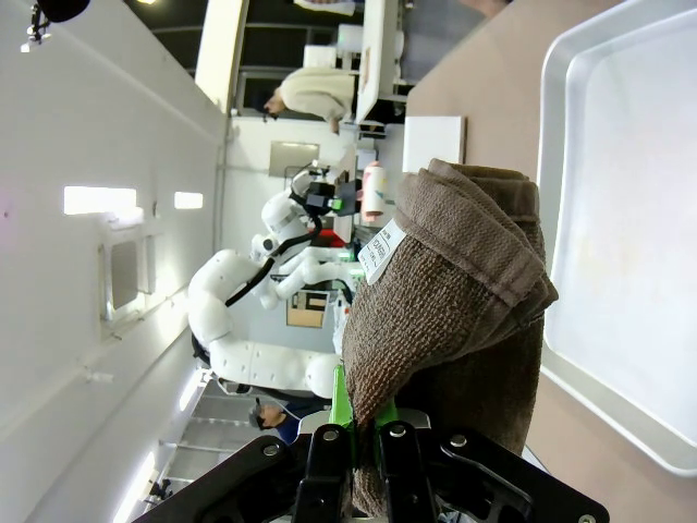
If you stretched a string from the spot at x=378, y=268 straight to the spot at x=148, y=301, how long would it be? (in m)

approximately 4.07 metres

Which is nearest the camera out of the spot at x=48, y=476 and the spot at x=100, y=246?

the spot at x=48, y=476

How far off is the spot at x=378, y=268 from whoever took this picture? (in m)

approximately 0.12 metres

